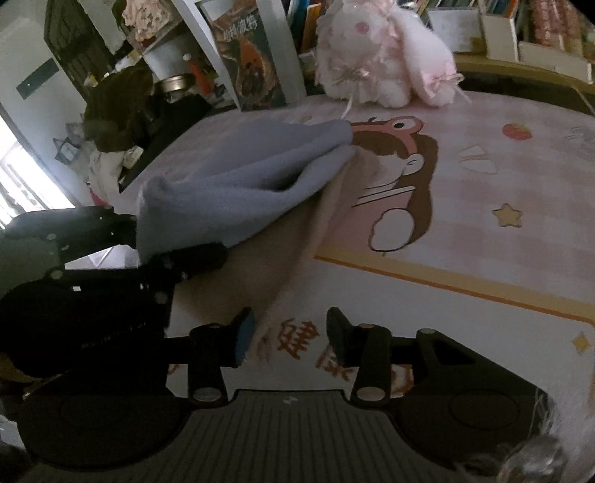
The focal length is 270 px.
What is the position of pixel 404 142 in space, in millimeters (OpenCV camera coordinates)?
(126, -113, 267)

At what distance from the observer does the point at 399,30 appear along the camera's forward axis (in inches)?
9.30

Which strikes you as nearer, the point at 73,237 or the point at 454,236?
the point at 73,237

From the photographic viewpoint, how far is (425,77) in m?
0.253

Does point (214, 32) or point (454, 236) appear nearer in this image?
point (454, 236)

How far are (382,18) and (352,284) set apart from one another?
1.042 ft

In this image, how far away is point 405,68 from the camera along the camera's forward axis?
26.7cm

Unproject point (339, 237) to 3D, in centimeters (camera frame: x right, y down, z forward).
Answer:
(4.1, -0.8, 22.1)

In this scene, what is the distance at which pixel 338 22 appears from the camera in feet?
0.909

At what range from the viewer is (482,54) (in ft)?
0.873

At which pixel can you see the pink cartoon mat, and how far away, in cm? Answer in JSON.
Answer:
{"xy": [483, 193], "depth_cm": 18.3}

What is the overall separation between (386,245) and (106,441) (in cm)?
19.8

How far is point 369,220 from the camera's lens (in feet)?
0.717

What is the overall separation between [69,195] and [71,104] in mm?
905

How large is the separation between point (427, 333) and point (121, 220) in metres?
0.191

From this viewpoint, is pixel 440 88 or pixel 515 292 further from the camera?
pixel 440 88

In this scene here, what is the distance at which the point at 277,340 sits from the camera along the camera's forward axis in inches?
7.23

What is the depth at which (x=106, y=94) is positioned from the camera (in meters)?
0.594
